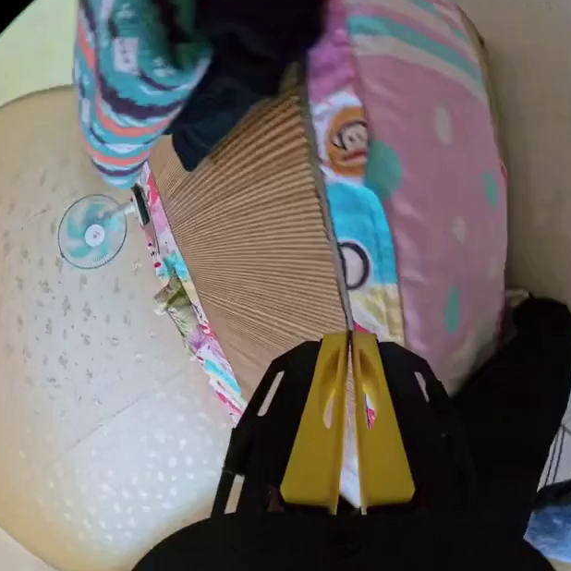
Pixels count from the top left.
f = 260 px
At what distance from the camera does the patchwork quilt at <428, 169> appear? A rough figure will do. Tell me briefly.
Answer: It's 0.2m away.
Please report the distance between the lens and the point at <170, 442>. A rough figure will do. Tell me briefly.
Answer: That's 1.7m.
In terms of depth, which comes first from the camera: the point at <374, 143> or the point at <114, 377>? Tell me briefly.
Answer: I'd say the point at <374, 143>.
